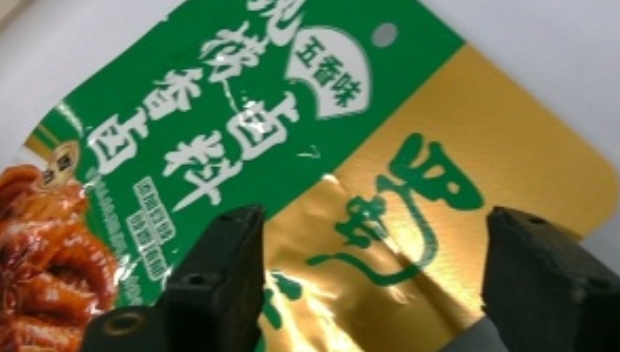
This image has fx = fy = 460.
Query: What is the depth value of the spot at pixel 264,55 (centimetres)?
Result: 16.4 centimetres
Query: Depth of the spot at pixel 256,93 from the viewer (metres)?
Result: 0.161 metres
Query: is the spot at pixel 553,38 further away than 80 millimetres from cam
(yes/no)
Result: yes
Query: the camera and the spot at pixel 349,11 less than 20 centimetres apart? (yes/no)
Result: yes
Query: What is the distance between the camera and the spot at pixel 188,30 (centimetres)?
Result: 18.3 centimetres
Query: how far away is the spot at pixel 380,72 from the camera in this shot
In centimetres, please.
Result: 14.2 centimetres
